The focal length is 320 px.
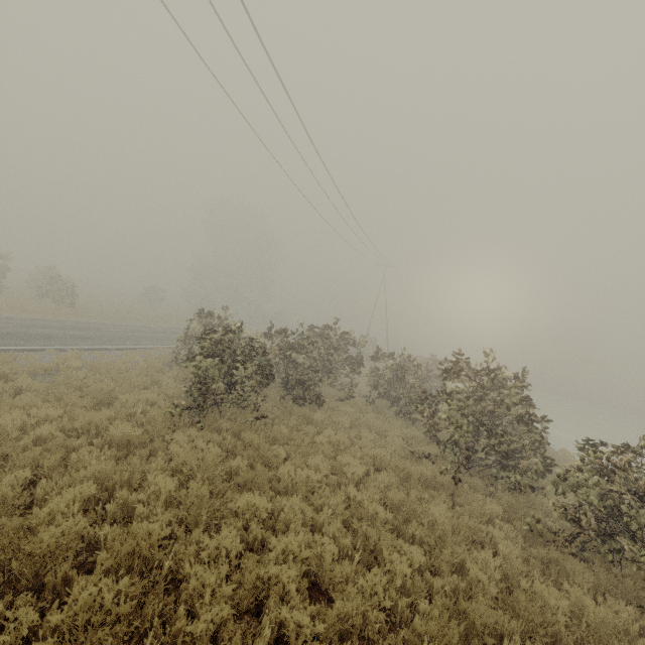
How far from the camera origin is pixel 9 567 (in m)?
3.71

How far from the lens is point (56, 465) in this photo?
5.71 m

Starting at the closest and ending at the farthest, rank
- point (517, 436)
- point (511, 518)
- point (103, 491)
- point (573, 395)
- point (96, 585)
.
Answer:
1. point (96, 585)
2. point (103, 491)
3. point (511, 518)
4. point (517, 436)
5. point (573, 395)

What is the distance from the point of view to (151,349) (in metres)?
17.1

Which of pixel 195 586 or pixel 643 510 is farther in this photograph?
pixel 643 510

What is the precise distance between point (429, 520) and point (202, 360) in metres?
6.55

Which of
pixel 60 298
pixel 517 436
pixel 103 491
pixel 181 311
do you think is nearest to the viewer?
pixel 103 491

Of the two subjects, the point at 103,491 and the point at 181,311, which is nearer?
the point at 103,491

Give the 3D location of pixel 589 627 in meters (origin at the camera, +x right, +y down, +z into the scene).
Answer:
(3.87, 4.42, 4.68)

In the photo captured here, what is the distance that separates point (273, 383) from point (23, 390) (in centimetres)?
836

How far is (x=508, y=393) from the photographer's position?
27.0ft

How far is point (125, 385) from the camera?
31.9 ft

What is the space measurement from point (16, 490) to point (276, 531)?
398cm

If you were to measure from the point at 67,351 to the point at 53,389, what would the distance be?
548 cm

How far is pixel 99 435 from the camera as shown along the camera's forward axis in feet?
24.9

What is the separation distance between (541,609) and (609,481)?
9.78 ft

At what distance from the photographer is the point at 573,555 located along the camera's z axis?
679 cm

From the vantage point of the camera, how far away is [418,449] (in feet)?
33.7

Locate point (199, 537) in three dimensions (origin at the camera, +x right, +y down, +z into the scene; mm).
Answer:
(-1820, 3172, 4754)

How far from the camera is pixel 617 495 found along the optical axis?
607 centimetres

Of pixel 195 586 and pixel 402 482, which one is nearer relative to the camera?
pixel 195 586
